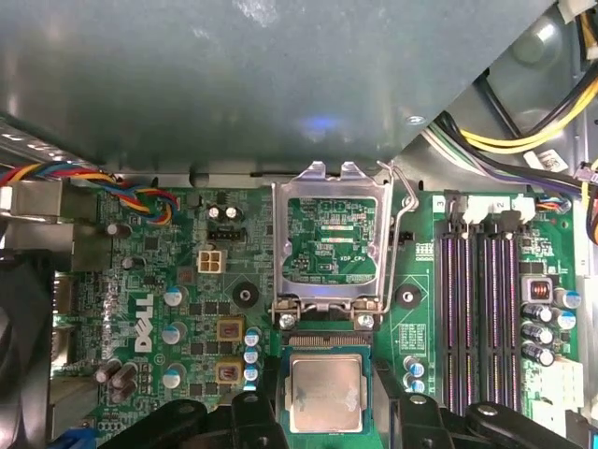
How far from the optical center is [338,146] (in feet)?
0.438

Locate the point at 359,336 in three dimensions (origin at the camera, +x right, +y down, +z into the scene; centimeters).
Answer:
(2.7, 4.8, 16.7)

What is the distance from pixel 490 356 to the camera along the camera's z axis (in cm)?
16.3

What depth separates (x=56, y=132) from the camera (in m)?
0.121

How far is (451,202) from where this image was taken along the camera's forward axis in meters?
0.163

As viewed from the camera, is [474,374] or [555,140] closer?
[474,374]

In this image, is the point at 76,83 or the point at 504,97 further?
the point at 504,97

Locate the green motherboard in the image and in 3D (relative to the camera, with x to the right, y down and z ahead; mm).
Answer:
(188,282), at (-50, 24, 167)

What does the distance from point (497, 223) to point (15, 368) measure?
18.4 centimetres

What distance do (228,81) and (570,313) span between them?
0.570ft

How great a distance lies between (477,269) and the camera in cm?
17.0

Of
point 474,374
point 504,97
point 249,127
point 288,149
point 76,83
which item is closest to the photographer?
point 76,83

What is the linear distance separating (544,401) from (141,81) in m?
0.201

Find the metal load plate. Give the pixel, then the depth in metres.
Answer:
[333,238], 0.172 metres

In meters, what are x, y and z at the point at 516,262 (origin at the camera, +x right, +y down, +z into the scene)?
(0.099, 0.015, 0.167)

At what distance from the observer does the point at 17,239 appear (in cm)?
14.1

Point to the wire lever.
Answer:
[391, 263]

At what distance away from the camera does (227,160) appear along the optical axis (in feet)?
0.509

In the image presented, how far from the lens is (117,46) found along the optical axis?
0.229 ft

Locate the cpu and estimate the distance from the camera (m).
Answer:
(324, 394), 0.152 m

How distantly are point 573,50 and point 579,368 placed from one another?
155mm
